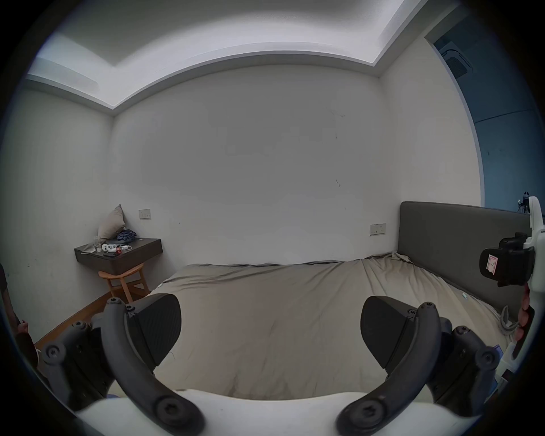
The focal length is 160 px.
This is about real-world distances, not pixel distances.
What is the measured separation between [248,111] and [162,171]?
93.3 centimetres

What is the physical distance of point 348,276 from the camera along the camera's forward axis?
0.991m

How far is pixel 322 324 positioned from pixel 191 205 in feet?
4.139

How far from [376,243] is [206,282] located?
4.708 ft

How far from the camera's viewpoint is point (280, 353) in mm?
453

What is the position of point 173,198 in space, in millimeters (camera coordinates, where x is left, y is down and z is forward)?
(881, -181, 1245)

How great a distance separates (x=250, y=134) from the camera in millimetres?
1157

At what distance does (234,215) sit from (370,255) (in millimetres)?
1243

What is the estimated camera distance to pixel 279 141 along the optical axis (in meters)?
1.162

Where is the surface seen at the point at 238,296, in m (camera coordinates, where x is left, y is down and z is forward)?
(0.200, 0.448, 0.846)

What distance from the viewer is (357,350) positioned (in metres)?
0.406

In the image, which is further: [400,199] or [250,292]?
[400,199]

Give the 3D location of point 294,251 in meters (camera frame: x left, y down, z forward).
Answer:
(-0.176, 0.262, 1.283)

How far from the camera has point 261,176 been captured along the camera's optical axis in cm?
120.5

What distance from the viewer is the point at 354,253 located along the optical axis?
4.177 ft

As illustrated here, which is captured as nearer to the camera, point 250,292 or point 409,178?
point 250,292

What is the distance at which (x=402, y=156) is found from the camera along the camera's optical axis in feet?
3.621

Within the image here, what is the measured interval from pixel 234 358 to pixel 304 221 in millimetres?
1026

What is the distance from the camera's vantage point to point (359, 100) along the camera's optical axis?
1.062 m

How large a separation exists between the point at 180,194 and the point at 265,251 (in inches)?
34.46

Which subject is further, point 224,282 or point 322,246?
point 322,246
